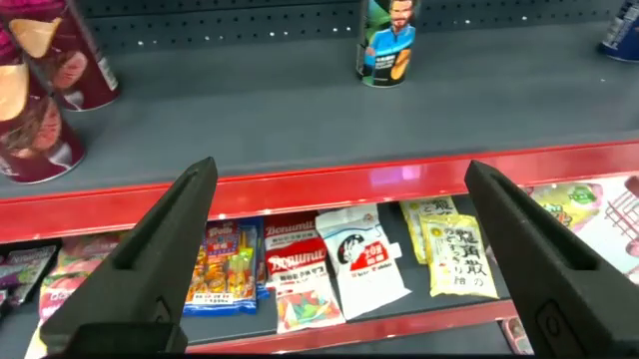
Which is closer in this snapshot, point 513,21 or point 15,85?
point 15,85

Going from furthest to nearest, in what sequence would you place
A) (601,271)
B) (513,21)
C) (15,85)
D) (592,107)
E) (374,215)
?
(374,215)
(513,21)
(592,107)
(15,85)
(601,271)

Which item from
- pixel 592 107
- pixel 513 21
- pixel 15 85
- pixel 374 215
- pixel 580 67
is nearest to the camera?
pixel 15 85

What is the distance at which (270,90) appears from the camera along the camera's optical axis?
41.1 cm

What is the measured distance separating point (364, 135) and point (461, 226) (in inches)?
19.51

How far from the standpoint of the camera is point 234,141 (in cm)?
33.8

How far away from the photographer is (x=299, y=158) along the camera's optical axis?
1.035 feet

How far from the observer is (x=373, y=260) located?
655 millimetres

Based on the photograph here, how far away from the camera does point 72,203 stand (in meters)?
0.291

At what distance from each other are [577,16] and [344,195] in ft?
1.841

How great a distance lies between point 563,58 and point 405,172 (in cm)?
35.3

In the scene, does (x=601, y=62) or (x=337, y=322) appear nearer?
(x=601, y=62)

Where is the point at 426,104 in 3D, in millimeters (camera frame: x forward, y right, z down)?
(378, 126, -93)

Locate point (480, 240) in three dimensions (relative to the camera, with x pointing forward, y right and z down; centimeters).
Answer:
(70.3, 35.0, 12.0)

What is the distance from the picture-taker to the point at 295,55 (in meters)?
0.481

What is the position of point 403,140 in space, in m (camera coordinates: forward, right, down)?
(0.331, 0.087, -0.045)

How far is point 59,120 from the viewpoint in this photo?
0.298 metres

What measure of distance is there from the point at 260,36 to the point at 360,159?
312 millimetres

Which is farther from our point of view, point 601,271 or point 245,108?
point 245,108

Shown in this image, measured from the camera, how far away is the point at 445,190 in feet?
1.049

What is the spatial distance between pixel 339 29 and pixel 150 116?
312 millimetres

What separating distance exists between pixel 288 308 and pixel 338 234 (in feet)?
0.578

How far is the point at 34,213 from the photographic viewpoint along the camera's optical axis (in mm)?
291
